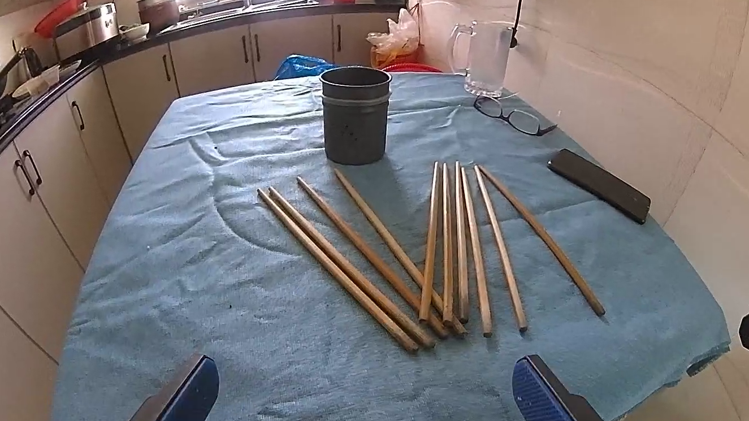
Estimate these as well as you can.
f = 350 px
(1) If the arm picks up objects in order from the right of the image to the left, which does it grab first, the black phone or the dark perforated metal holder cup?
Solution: The black phone
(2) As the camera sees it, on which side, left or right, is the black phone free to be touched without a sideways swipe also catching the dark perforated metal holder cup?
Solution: Right
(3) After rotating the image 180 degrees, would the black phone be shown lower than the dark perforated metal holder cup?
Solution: No
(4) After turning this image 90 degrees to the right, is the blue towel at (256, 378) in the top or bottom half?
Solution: Top
